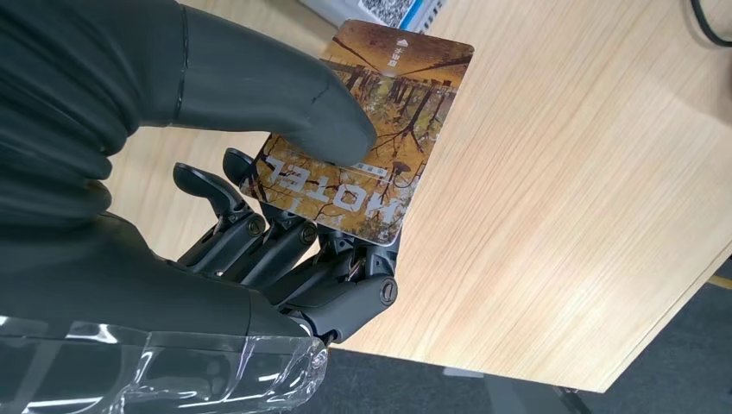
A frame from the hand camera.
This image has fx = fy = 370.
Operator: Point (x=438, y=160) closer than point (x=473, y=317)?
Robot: Yep.
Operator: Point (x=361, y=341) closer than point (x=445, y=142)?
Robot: Nope.
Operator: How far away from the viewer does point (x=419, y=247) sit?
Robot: 0.220 meters.
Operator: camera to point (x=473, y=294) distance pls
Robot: 0.244 meters.
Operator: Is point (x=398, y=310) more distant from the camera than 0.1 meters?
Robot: Yep.
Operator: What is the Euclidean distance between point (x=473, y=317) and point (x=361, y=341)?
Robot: 0.078 meters.
